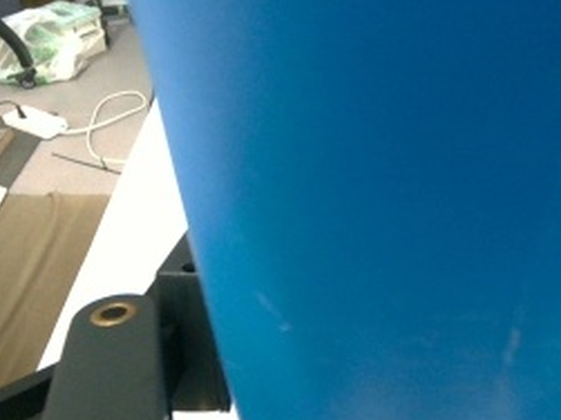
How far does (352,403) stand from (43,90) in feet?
6.83

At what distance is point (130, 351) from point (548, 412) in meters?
0.06

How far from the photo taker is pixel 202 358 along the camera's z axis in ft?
0.28

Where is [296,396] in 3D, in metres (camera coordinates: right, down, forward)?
(0.002, 0.024, 0.063)

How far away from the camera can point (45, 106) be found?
1.78 m

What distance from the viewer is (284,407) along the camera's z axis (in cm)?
6.5

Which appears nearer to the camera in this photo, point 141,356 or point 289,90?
point 289,90

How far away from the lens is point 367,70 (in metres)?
0.04

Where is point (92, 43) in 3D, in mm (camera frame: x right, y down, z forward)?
(-761, -684, 2064)

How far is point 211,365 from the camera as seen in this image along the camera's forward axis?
0.279ft

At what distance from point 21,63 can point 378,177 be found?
7.021ft

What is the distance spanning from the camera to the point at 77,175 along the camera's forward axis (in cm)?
143.5

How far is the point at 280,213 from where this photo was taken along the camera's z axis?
4.6 centimetres

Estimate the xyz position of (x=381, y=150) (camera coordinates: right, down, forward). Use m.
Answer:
(0.009, -0.005, 0.041)

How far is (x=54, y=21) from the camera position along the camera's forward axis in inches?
76.04

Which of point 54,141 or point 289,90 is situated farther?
point 54,141

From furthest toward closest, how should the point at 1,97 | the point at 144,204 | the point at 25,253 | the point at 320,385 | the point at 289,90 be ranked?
the point at 1,97 → the point at 25,253 → the point at 144,204 → the point at 320,385 → the point at 289,90

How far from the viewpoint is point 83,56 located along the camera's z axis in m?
2.01

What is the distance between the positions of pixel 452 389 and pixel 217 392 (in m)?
0.04

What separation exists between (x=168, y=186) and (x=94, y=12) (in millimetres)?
2083

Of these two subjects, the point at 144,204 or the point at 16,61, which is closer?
the point at 144,204

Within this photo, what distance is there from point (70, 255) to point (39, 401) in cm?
31.3

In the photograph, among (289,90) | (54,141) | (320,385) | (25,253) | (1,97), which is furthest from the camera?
(1,97)
